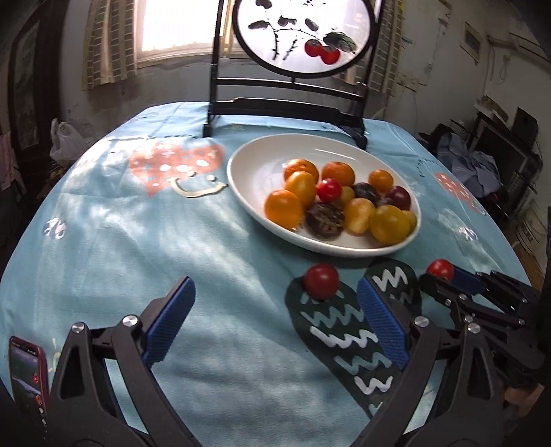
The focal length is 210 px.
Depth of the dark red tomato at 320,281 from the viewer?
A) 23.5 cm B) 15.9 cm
B
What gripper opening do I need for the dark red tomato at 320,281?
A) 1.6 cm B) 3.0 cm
B
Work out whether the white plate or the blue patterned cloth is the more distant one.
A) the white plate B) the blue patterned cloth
A
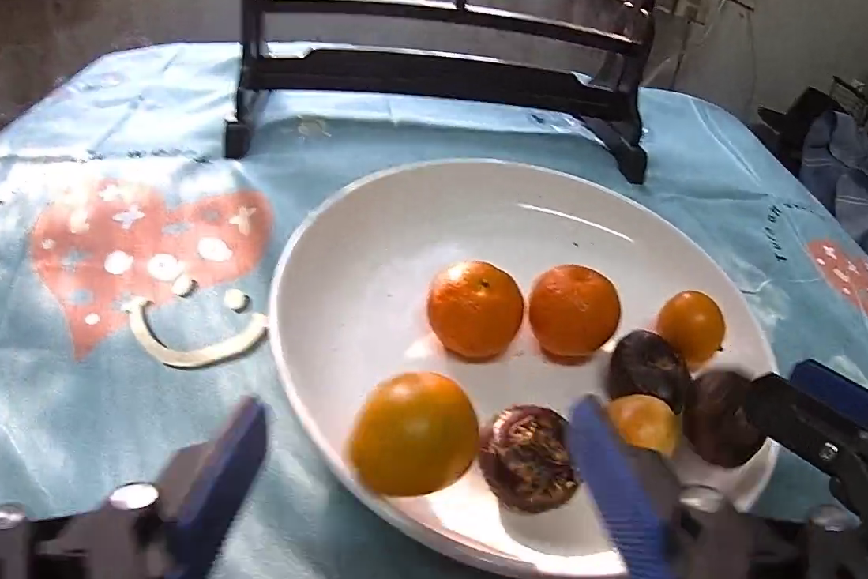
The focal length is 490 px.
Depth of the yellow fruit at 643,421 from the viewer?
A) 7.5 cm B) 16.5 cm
B
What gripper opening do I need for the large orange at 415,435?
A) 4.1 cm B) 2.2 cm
A
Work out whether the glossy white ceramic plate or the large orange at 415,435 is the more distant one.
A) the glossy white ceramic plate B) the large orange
A
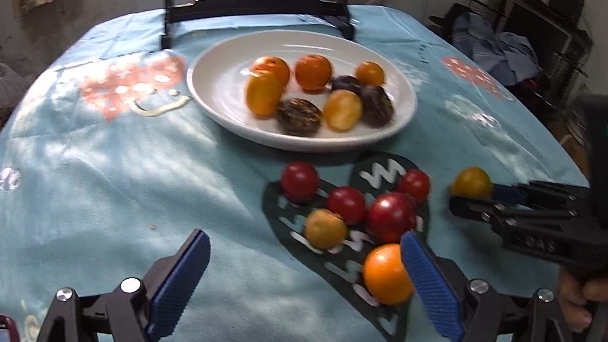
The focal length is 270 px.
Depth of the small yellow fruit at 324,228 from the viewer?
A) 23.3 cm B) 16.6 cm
B
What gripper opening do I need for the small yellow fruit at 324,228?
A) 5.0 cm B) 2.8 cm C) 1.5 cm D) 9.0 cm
B
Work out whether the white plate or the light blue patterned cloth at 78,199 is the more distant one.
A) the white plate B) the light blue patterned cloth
A
